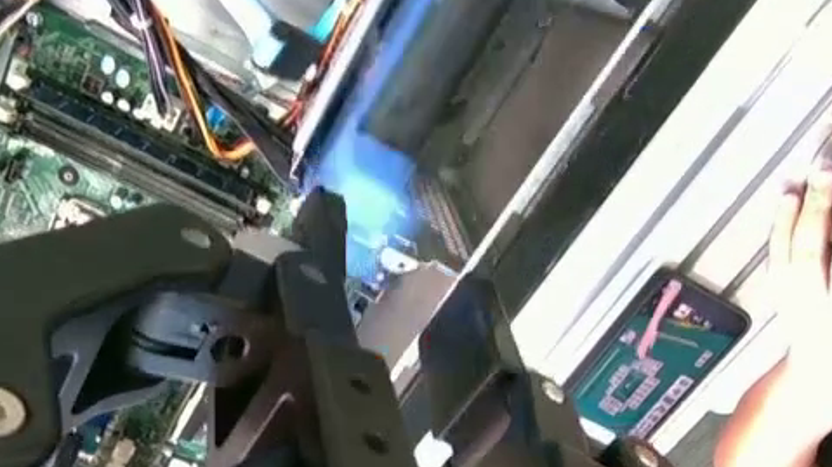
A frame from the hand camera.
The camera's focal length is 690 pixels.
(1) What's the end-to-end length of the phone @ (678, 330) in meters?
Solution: 0.118 metres
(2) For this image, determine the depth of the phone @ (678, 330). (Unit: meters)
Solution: 0.460 metres
